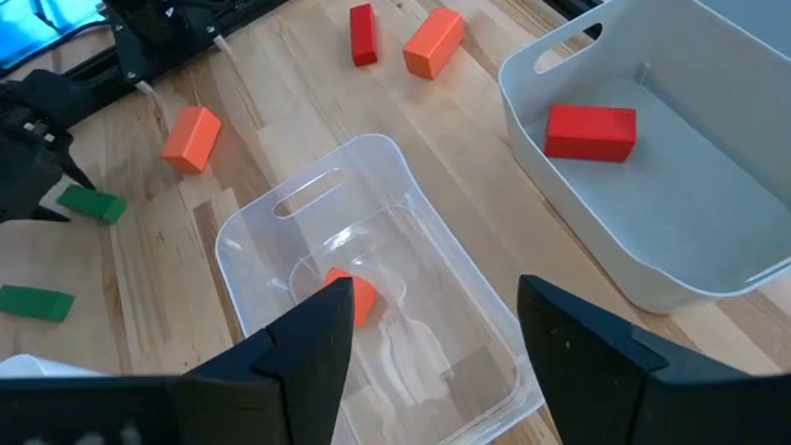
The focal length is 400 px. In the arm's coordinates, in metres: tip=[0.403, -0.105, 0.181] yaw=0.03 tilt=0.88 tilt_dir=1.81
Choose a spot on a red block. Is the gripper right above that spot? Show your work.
Red block: pixel (591, 131)
Going straight down, the gripper lands at: (485, 379)
Error right in the image ≈ 0.094 m
Error up in the image ≈ 0.161 m
Image right, in the arm's axes = (cos(yaw), sin(yaw)) = (cos(0.03), sin(0.03)) = (1.000, 0.030)
Image up, in the arm's axes = (-sin(yaw), cos(yaw)) = (-0.030, 1.000)
Move = error right · image right + error up · image up = 0.094 · (1.000, 0.030) + 0.161 · (-0.030, 1.000) = (0.089, 0.164) m
Goal = tip + move = (0.403, -0.105) + (0.089, 0.164) = (0.492, 0.059) m
Length of the move = √(0.089² + 0.164²) = 0.187 m
Lined up (within 0.02 m)? 0.187 ≥ 0.02, so no
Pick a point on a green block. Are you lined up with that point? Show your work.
Green block: pixel (26, 302)
Going straight down, the gripper lands at: (485, 379)
Error right in the image ≈ -0.409 m
Error up in the image ≈ 0.075 m
Image right, in the arm's axes = (cos(yaw), sin(yaw)) = (cos(0.03), sin(0.03)) = (1.000, 0.030)
Image up, in the arm's axes = (-sin(yaw), cos(yaw)) = (-0.030, 1.000)
Move = error right · image right + error up · image up = -0.409 · (1.000, 0.030) + 0.075 · (-0.030, 1.000) = (-0.411, 0.063) m
Goal = tip + move = (0.403, -0.105) + (-0.411, 0.063) = (-0.008, -0.042) m
Length of the move = √((-0.411)² + 0.063²) = 0.416 m
Lined up (within 0.02 m)? 0.416 ≥ 0.02, so no
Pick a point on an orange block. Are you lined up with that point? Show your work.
Orange block: pixel (433, 45)
Going straight down, the gripper lands at: (485, 379)
Error right in the image ≈ -0.017 m
Error up in the image ≈ 0.286 m
Image right, in the arm's axes = (cos(yaw), sin(yaw)) = (cos(0.03), sin(0.03)) = (1.000, 0.030)
Image up, in the arm's axes = (-sin(yaw), cos(yaw)) = (-0.030, 1.000)
Move = error right · image right + error up · image up = -0.017 · (1.000, 0.030) + 0.286 · (-0.030, 1.000) = (-0.026, 0.285) m
Goal = tip + move = (0.403, -0.105) + (-0.026, 0.285) = (0.377, 0.180) m
Length of the move = √((-0.026)² + 0.285²) = 0.286 m
Lined up (within 0.02 m)? 0.286 ≥ 0.02, so no
